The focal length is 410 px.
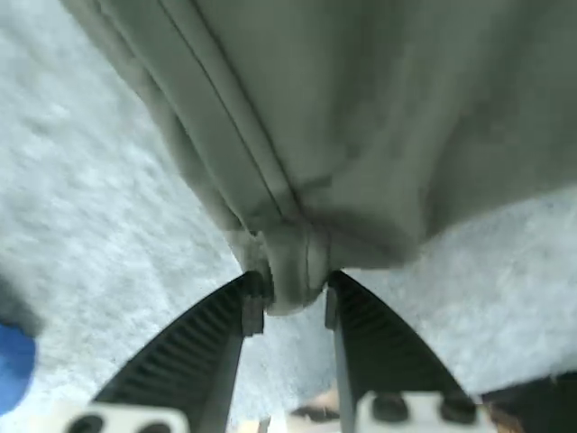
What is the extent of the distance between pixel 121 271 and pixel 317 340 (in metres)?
0.093

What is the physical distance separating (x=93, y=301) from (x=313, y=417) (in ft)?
0.469

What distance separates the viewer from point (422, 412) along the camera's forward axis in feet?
0.246

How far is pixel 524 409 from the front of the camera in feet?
0.765

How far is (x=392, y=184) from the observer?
0.133 metres

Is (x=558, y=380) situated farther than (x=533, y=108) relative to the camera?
Yes

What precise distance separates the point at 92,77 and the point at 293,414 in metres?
0.200

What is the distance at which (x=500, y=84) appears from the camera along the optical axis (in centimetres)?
12.0

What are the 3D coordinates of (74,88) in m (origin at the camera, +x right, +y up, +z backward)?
(-0.060, 0.036, -0.115)

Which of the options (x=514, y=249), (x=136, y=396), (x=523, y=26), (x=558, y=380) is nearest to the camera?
(x=136, y=396)

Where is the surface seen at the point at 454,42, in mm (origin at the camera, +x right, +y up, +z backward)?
(45, 47, -110)

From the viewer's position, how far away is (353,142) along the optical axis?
12.5 cm

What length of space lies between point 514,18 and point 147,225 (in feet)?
0.424

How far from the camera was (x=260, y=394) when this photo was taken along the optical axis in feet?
0.669

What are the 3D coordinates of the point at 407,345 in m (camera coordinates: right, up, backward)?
(0.029, -0.031, -0.098)

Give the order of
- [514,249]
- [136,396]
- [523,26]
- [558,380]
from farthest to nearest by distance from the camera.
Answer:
[558,380] → [514,249] → [523,26] → [136,396]

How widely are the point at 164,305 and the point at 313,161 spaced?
0.302ft

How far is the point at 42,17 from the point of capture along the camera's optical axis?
103 mm

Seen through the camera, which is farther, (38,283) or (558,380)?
(558,380)

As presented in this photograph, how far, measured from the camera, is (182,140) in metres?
0.117

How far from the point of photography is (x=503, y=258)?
17.1cm

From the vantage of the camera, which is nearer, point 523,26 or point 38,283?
point 523,26
